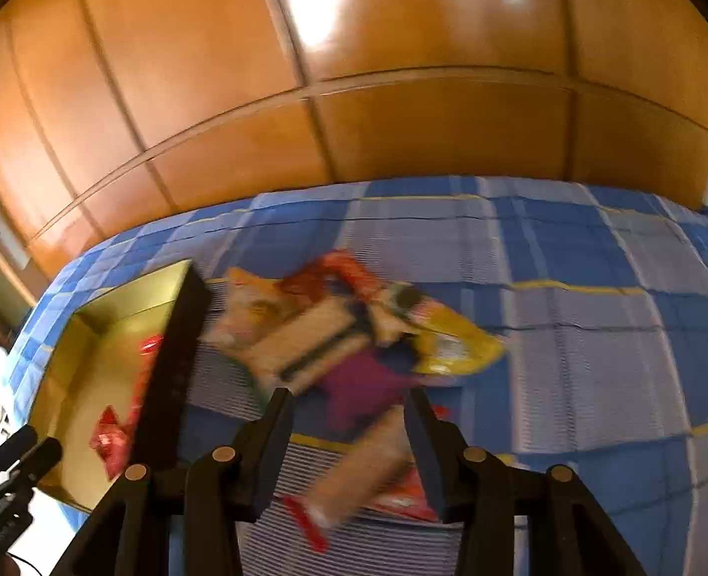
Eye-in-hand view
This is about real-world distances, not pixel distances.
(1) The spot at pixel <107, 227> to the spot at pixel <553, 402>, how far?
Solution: 1.021 m
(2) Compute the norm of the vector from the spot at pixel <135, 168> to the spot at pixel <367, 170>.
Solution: 0.513 m
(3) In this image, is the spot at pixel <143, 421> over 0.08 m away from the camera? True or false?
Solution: true
